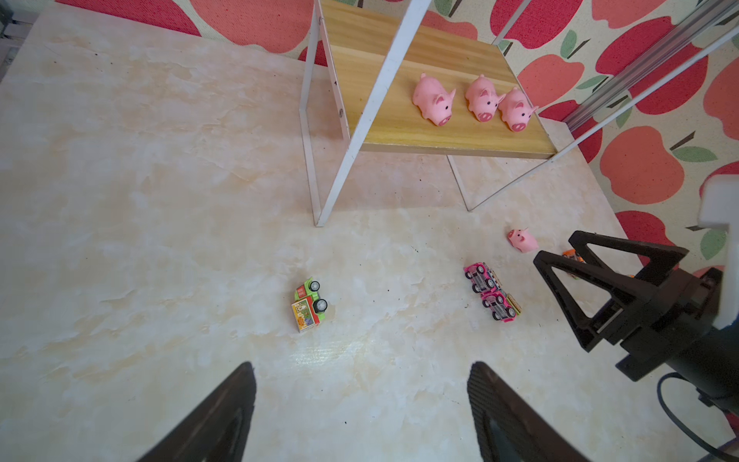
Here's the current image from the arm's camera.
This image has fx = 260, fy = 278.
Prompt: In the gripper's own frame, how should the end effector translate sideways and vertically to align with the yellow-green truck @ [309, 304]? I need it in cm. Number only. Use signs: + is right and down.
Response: [-6.2, 11.6]

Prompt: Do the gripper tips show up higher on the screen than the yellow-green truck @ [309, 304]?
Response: no

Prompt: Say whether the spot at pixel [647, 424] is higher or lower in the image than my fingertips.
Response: lower

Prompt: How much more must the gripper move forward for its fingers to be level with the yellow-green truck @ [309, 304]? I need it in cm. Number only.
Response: 15.9

